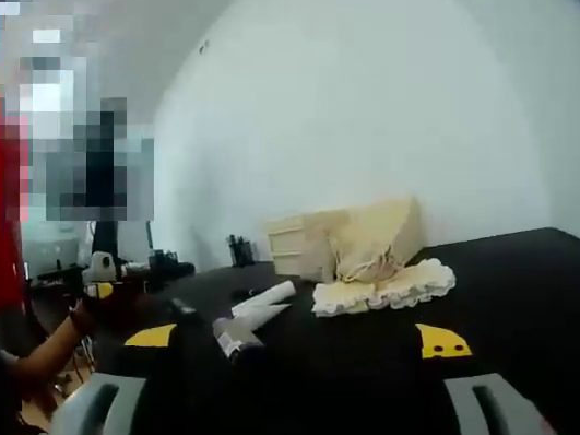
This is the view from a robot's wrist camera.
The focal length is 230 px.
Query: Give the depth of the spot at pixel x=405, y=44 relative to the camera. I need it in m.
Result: 0.482 m.
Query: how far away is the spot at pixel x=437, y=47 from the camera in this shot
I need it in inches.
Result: 16.5 in.
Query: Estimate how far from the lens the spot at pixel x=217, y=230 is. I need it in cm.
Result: 124.3 cm.
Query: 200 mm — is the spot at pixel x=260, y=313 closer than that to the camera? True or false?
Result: False.
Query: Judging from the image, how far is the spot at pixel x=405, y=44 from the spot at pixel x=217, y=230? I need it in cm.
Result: 121.4 cm.
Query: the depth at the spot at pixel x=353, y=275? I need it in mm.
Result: 309 mm.
